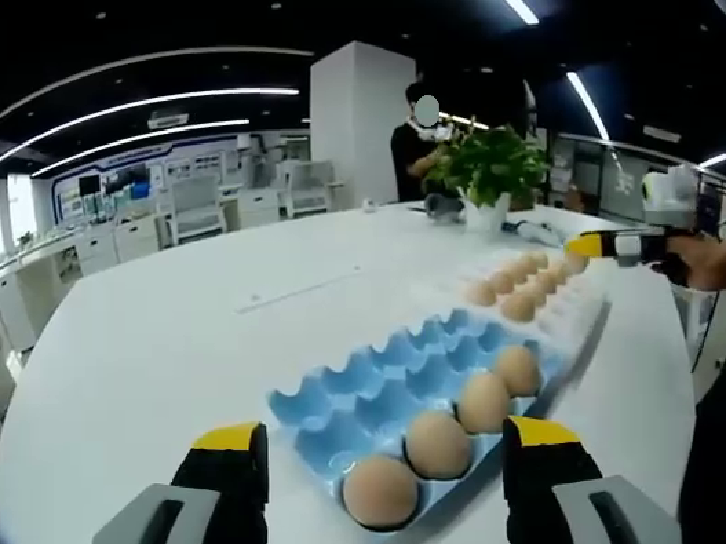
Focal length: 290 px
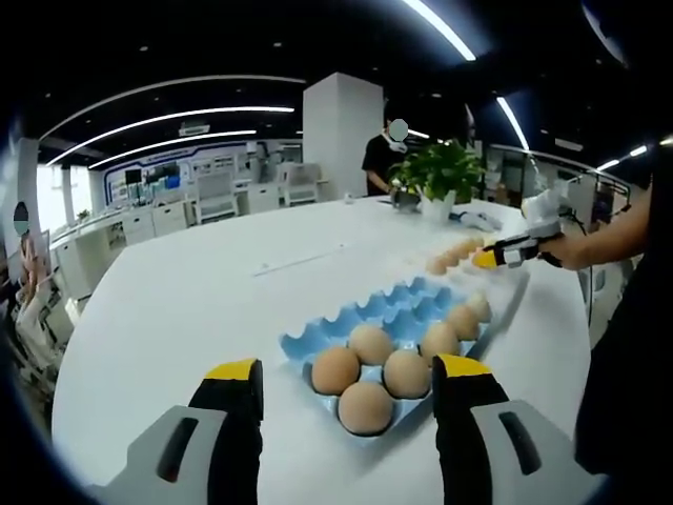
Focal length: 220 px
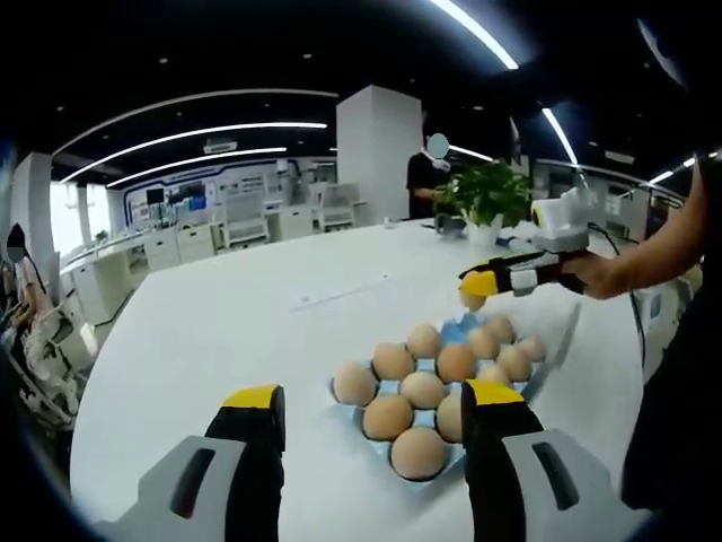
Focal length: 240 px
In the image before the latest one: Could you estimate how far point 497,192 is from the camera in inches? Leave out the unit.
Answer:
208.9
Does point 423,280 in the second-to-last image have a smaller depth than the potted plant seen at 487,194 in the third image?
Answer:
Yes.
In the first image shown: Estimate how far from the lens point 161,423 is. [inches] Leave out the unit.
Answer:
7.8
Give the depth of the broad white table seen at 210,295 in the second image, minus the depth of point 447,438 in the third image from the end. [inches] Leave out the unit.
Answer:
7.7
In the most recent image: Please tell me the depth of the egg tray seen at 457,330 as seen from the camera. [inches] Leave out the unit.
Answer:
12.2
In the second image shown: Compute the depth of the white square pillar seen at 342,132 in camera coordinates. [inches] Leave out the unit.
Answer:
117.1
